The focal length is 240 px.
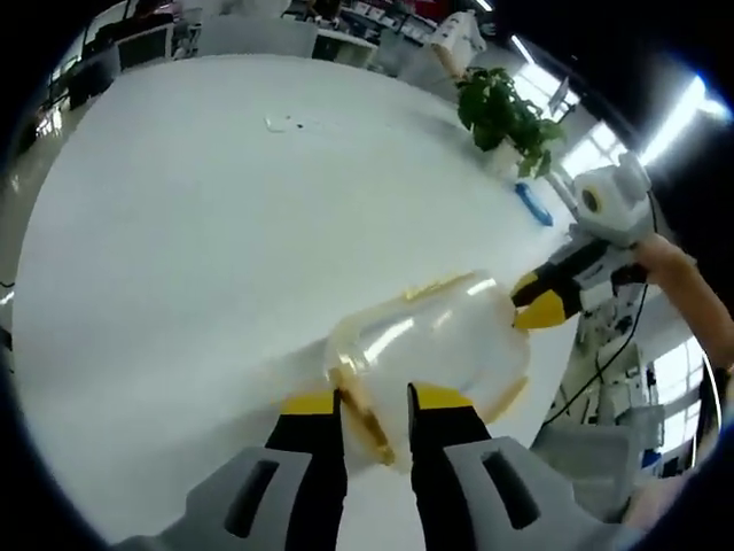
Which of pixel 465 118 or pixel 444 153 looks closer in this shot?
pixel 444 153

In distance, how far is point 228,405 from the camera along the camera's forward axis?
0.438ft

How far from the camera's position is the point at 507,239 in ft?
1.469

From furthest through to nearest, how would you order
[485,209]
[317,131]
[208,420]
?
[485,209], [317,131], [208,420]

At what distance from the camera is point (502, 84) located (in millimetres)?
452

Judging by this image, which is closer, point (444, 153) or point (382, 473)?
point (382, 473)

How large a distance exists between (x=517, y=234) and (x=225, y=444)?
61.8 centimetres

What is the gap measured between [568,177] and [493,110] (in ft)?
13.533

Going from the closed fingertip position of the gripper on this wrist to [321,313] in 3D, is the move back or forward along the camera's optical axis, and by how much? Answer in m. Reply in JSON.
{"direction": "forward", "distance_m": 0.080}

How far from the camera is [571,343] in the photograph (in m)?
0.400

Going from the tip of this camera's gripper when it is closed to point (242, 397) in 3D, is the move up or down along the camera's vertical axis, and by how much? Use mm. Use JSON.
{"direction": "down", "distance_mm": 38}

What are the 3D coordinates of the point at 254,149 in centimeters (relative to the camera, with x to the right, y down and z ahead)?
(-16.0, -16.7, 26.4)

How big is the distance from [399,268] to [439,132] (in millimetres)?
573

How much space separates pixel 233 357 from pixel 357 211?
0.685 ft

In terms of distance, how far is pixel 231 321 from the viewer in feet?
0.541

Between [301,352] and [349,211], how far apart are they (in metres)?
0.171

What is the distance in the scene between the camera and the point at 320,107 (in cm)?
39.8

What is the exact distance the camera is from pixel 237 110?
0.963 feet

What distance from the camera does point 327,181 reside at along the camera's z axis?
0.290 meters

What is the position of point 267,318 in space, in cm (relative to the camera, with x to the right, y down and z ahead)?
(-8.6, 3.5, 18.1)

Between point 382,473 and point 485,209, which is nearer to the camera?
point 382,473

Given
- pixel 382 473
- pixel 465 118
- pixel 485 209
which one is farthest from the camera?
pixel 465 118

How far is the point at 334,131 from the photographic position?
1.196 ft

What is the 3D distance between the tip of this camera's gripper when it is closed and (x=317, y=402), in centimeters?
4.0

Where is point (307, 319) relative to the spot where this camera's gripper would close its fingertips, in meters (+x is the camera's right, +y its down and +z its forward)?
(-0.053, -0.014, 0.072)

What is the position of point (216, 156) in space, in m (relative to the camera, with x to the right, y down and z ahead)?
(-0.199, -0.149, 0.232)

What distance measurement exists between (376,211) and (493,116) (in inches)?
20.78
